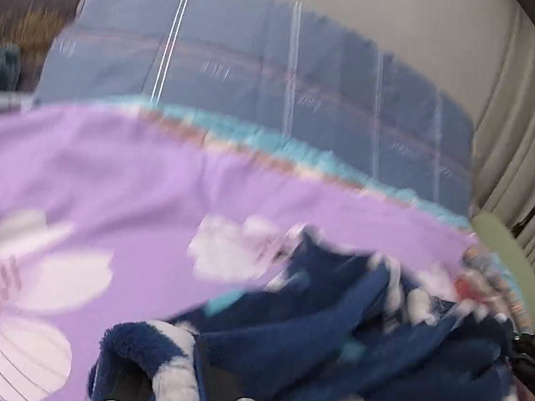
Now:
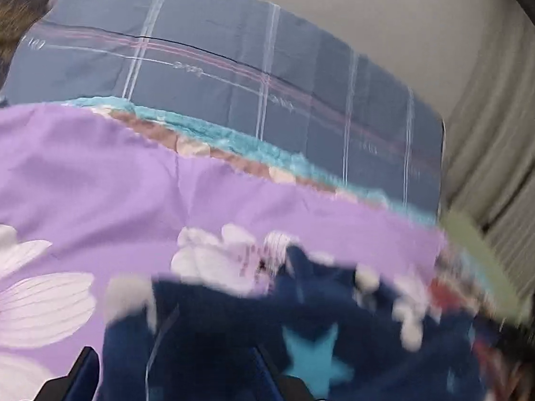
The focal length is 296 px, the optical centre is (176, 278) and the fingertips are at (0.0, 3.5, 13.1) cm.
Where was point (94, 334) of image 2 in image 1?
[109, 304]
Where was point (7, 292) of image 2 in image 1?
[33, 267]
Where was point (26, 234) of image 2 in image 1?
[54, 218]
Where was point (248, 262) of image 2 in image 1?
[266, 250]
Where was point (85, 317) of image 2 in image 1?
[102, 288]
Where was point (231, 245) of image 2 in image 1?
[252, 234]
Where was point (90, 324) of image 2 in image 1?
[106, 296]
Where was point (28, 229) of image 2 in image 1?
[57, 214]
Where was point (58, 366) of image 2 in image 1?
[74, 329]
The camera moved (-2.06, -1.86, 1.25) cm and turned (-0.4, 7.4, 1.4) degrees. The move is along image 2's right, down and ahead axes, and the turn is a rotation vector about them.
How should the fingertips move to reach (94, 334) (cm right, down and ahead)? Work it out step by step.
In image 1: (109, 304)
Lens distortion: small
Corrected for the turn = (109, 304) rotated by (0.4, -7.4, -1.4) degrees = (68, 305)
Parallax in y = 305 - 334 = -29 px
Pixels from centre = 305 - 278 = 27 px
Depth = (focal length * move down - pixels from centre * move ahead) / parallax = (296 * (-1.86) - 27 * 1.25) / (-29) = (-550.56 - 33.75) / (-29) = -584.31 / (-29) = 20.1 cm
Right of the camera: about -5.8 cm
Down from the camera: about 4.0 cm
From the fingertips = (right, down, depth) - fingertips = (-5.8, 4.0, 20.1) - (0.0, 3.5, 13.1) = (-5.8, 0.5, 7.0) cm
If I closed now, would that point be between the fingertips? no
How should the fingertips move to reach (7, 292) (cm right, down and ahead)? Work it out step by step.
In image 1: (33, 267)
Lens distortion: too large to triangulate
Depth by eye: about 20.5 cm
Right of the camera: about -13.3 cm
Down from the camera: about 1.1 cm
From the fingertips = (right, down, depth) - fingertips = (-13.3, 1.1, 20.5) - (0.0, 3.5, 13.1) = (-13.3, -2.4, 7.4) cm
If I closed now, would that point be between the fingertips? no
